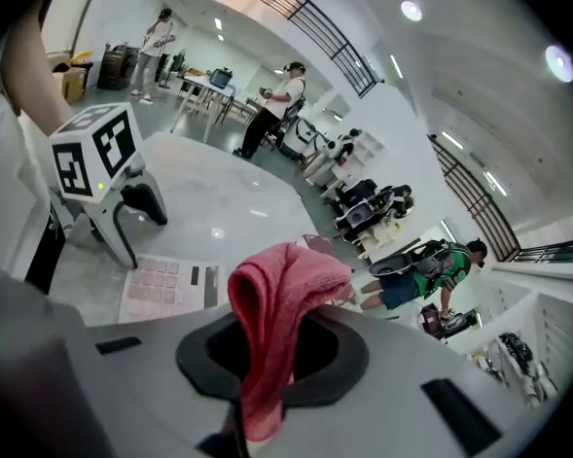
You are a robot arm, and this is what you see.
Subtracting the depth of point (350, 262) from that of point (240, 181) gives -2.0 m.
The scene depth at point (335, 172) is 3.5 m.
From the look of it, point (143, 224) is 0.2 m from the camera.
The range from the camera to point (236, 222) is 0.4 m.
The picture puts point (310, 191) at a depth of 3.3 m.
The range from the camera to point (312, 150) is 4.0 m.
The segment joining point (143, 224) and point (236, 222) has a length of 0.2 m.
